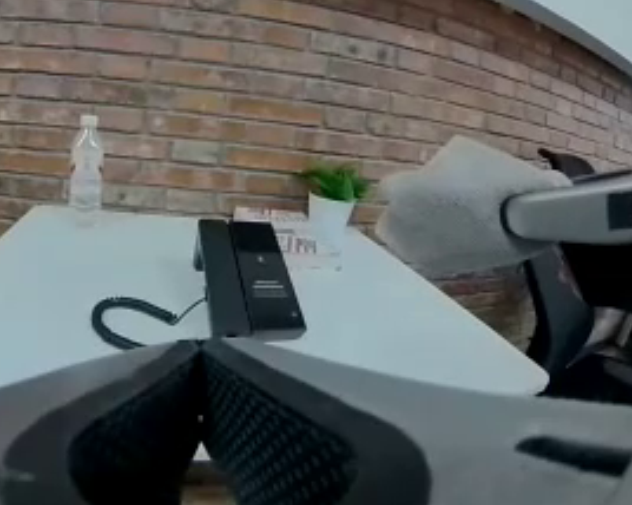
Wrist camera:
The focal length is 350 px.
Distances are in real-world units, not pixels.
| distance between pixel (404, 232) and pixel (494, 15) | 108.8 centimeters |
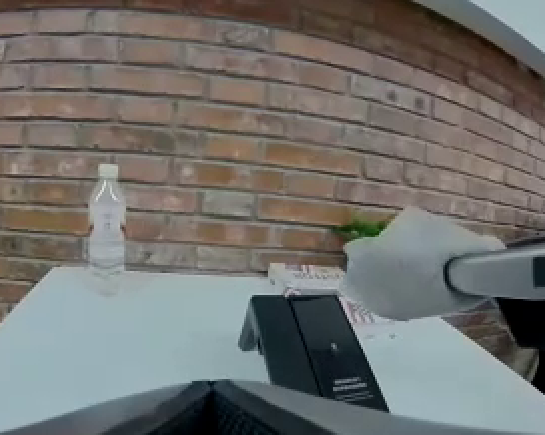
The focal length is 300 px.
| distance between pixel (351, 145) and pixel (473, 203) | 46.0 centimeters |
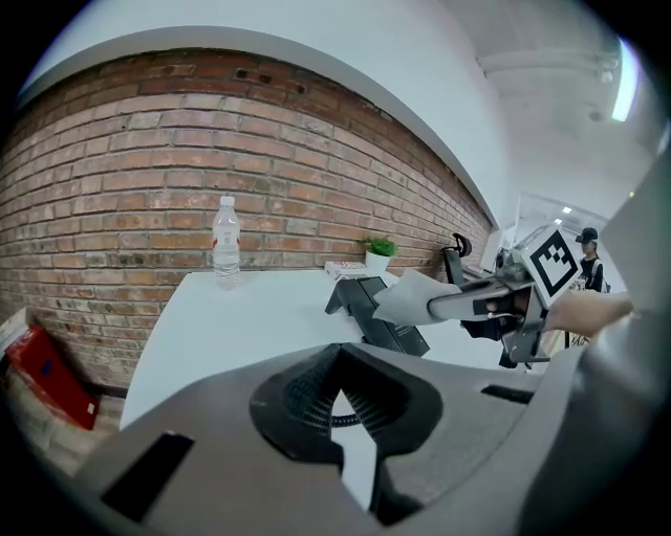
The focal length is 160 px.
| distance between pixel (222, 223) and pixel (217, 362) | 27.7 centimeters |
